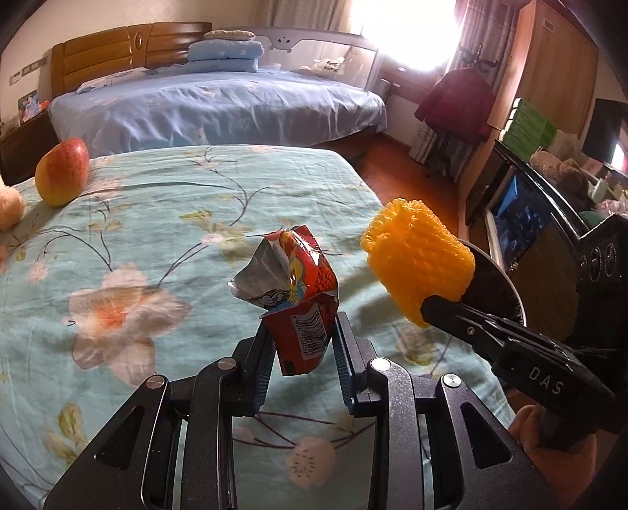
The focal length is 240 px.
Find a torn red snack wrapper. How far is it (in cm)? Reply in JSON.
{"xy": [289, 278], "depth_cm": 10.3}
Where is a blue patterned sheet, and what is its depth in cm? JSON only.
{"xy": [114, 293], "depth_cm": 14.9}
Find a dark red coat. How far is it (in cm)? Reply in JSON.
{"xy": [459, 105], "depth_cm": 139.4}
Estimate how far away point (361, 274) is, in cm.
20.7
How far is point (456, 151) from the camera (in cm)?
182.0
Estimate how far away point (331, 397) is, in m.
0.134
